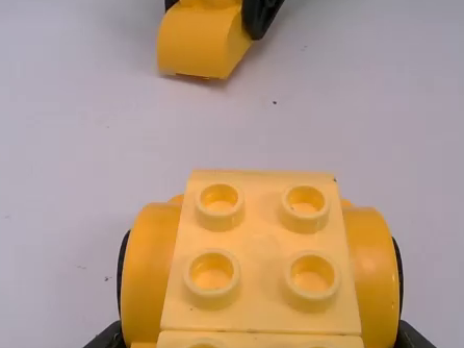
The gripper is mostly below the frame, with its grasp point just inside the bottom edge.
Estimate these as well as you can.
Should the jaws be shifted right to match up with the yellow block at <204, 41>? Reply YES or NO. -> NO
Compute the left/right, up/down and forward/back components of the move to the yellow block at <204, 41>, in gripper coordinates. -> left 0.019m, then up 0.058m, then forward 0.105m
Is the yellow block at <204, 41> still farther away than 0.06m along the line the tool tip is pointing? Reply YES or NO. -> YES
